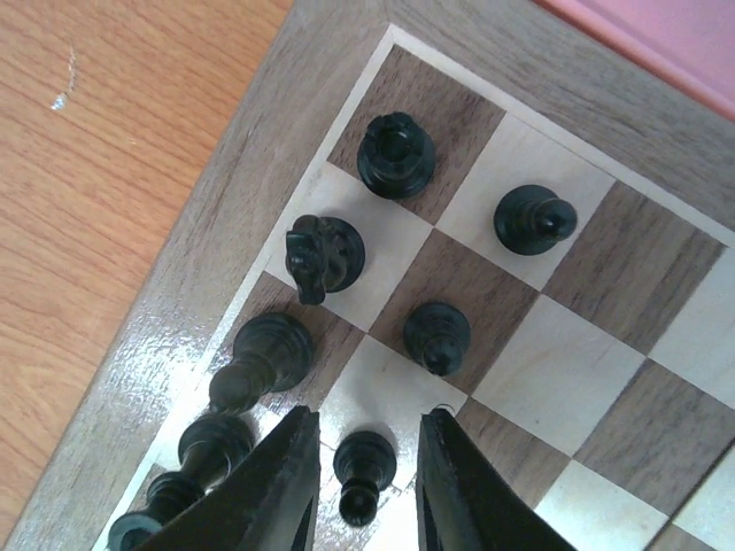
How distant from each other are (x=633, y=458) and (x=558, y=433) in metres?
0.019

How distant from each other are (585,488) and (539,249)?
6.2cm

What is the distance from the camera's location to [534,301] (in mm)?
106

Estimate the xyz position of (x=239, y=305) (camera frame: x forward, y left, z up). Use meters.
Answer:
(0.112, 0.032, -0.008)

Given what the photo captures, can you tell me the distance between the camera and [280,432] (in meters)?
0.079

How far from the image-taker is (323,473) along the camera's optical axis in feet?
0.380

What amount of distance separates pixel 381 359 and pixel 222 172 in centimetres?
6.0

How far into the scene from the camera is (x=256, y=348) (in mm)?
100

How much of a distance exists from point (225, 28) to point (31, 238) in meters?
0.089

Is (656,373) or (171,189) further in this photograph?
(171,189)

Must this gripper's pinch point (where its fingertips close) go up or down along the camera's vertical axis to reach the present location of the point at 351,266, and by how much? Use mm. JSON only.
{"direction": "up", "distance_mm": 36}

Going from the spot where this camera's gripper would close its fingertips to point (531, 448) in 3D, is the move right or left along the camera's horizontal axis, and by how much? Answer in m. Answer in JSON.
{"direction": "right", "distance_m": 0.039}

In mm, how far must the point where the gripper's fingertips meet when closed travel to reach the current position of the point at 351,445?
17

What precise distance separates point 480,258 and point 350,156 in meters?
0.039

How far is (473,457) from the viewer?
0.070 metres

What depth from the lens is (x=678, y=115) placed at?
0.324ft

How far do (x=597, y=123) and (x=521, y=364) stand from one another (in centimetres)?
5.8

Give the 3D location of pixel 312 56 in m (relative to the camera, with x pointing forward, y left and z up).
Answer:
(0.103, 0.013, 0.050)

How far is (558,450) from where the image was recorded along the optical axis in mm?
110

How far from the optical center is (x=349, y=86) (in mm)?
104

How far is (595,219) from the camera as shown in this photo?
0.103 meters

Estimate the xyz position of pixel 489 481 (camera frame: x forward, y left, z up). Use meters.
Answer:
(0.063, -0.017, -0.029)

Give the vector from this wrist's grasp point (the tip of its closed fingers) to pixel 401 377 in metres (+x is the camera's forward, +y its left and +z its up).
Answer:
(0.016, -0.007, 0.009)

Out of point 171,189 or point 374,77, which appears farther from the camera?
point 171,189

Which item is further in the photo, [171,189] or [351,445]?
[171,189]
